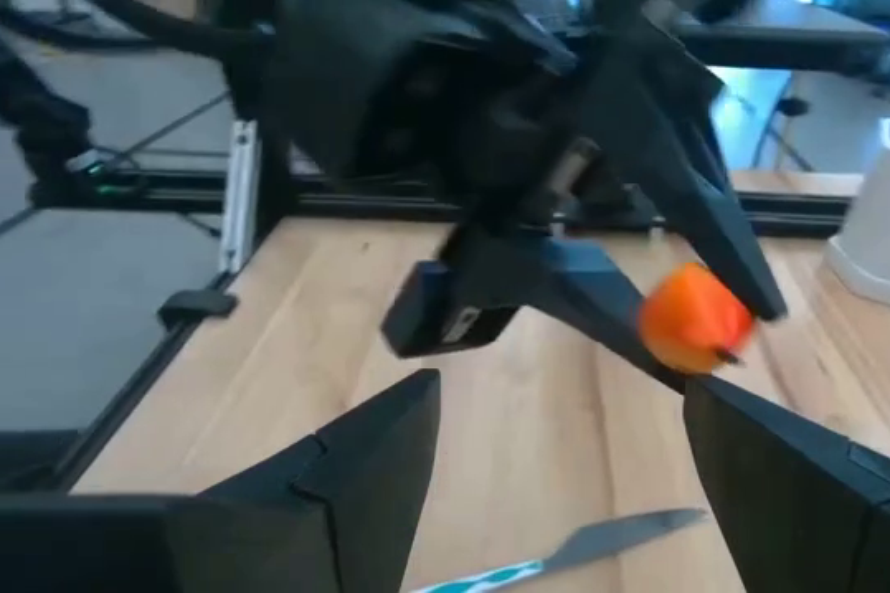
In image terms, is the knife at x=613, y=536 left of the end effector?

no

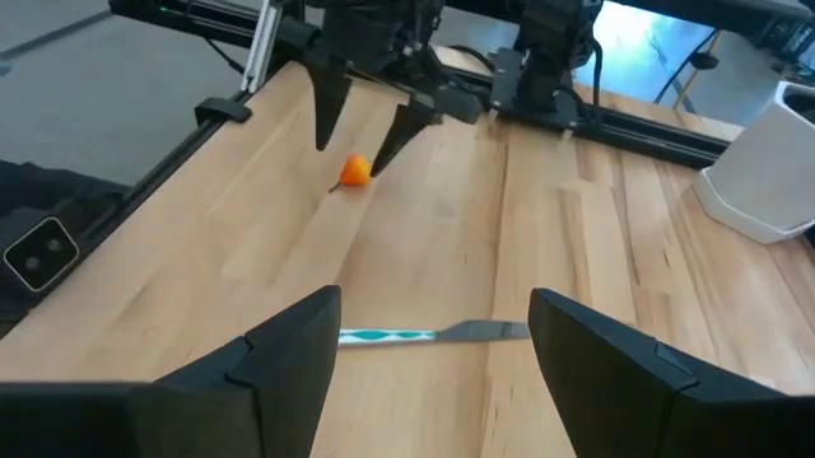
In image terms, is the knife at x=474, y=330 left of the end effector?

no

